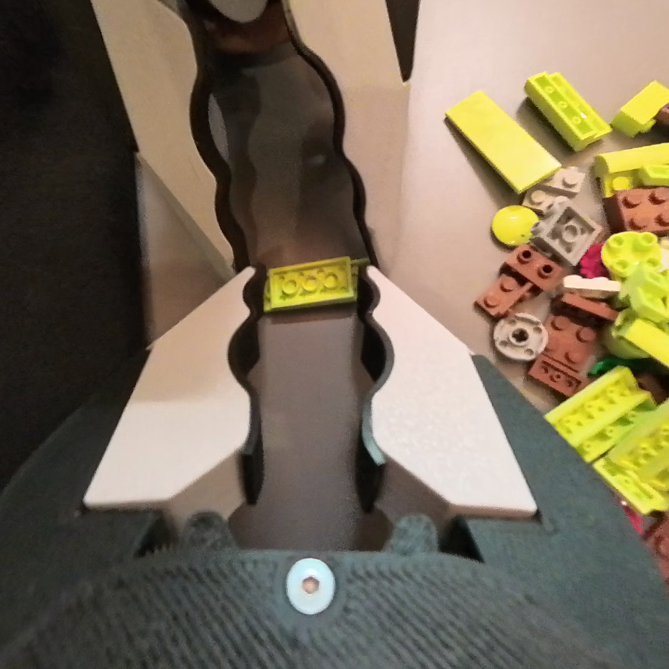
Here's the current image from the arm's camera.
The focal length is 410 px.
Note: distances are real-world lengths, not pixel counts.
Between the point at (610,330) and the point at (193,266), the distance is 15.4 cm.
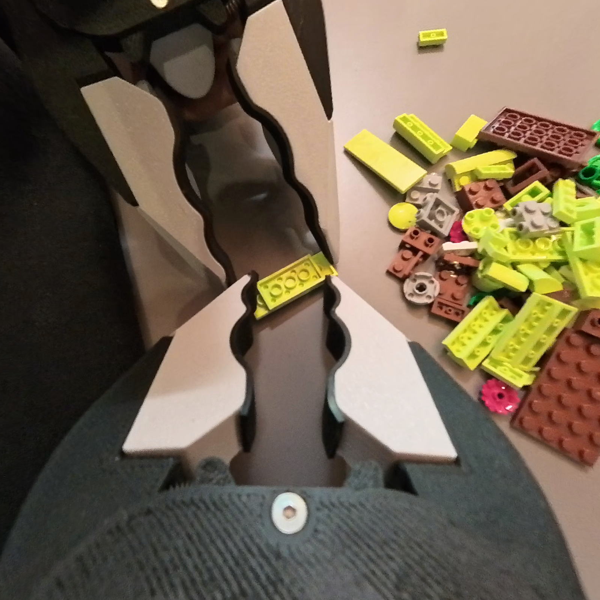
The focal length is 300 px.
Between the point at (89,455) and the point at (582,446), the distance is 17.5 cm.
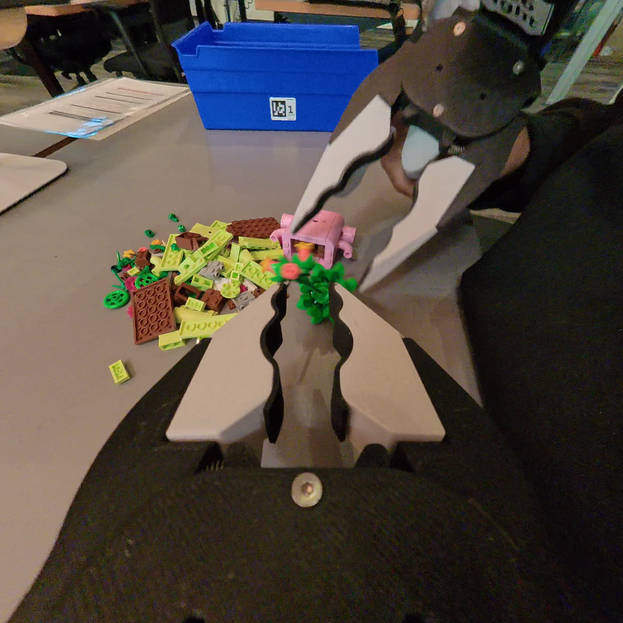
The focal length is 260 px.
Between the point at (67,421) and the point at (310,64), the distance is 48.7 cm.
